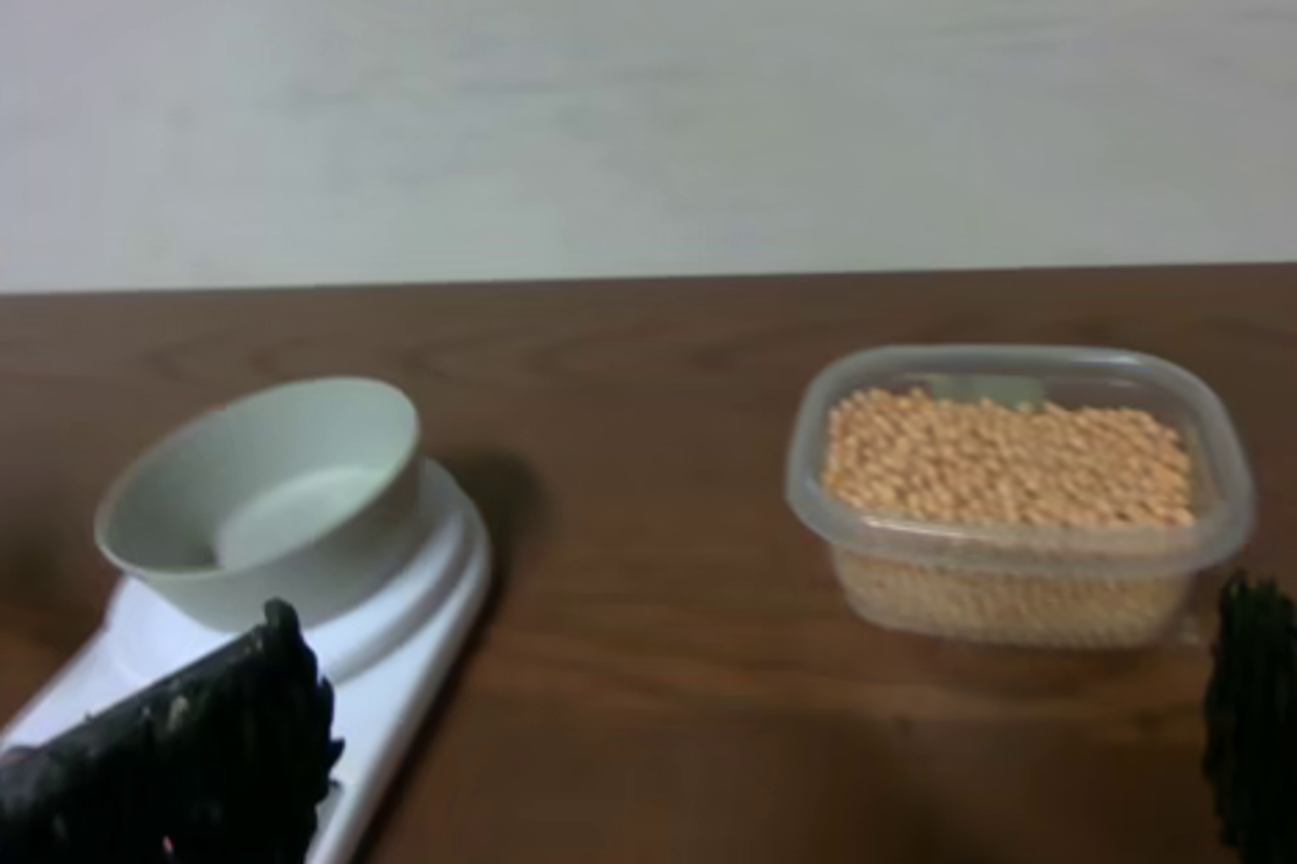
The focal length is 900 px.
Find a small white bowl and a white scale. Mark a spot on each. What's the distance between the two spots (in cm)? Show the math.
Small white bowl: pixel (263, 512), depth ≈ 39.7 cm
White scale: pixel (384, 644), depth ≈ 33.8 cm
Difference in the image plane ≈ 8.8 cm
Depth difference = 39.7 − 33.8 = 5.9 cm
Straight-line distance = √(difference in the image plane² + depth difference²) = √(8.8² + 5.9²) = 10.6 cm
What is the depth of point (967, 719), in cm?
31.8
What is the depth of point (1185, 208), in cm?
56.2
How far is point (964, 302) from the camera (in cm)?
56.2
